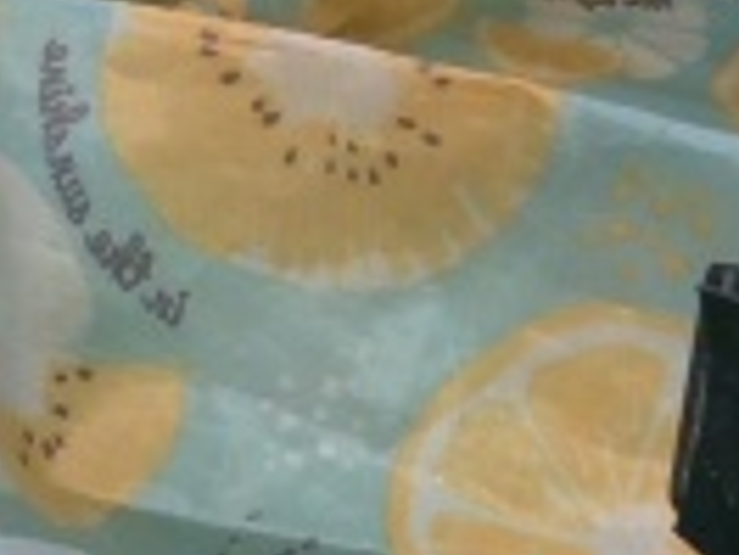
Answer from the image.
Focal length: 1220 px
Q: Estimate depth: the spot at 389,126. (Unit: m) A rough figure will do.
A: 0.13 m
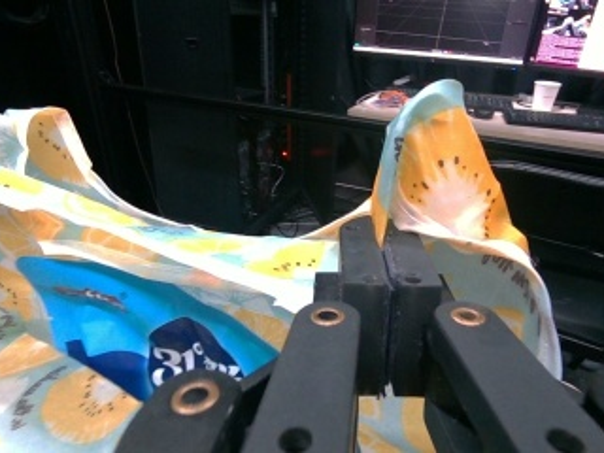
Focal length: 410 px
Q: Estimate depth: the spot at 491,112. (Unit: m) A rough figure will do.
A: 1.16 m
